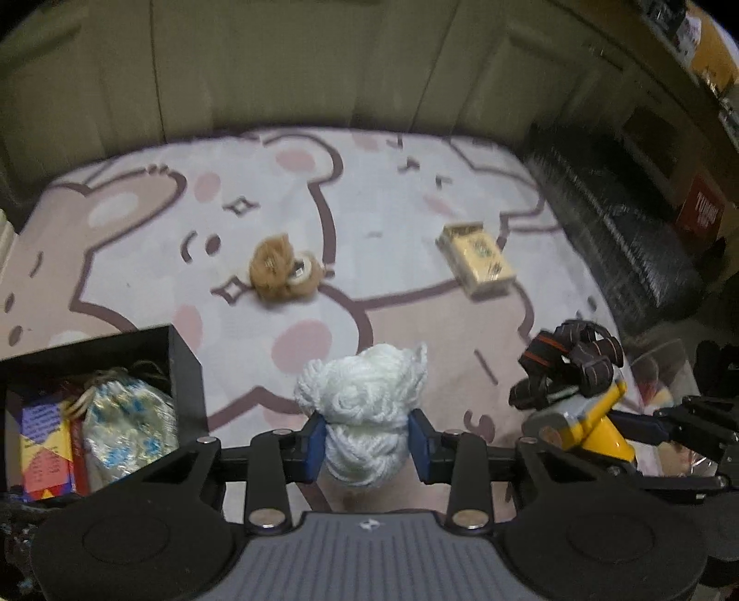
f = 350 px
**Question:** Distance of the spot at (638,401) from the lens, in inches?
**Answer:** 13 inches

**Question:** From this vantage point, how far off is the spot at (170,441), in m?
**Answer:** 0.18 meters

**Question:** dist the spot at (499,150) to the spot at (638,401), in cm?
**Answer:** 42 centimeters

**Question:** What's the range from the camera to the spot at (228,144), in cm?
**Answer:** 35 centimeters

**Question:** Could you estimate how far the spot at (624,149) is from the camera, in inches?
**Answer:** 17 inches

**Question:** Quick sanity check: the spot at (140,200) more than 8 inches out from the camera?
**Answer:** Yes

